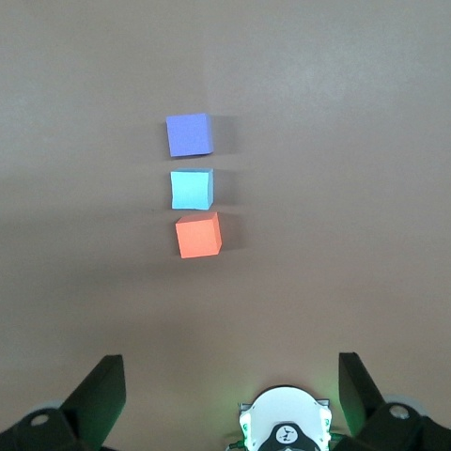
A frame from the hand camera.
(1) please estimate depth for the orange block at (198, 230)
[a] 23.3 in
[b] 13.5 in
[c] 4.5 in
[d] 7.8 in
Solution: a
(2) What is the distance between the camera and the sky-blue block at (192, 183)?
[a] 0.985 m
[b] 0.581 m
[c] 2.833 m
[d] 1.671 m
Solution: b
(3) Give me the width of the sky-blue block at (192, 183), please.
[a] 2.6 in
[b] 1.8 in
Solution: a
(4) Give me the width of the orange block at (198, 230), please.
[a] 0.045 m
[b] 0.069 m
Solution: b
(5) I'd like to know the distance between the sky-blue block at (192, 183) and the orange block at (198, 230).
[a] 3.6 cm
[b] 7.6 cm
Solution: b
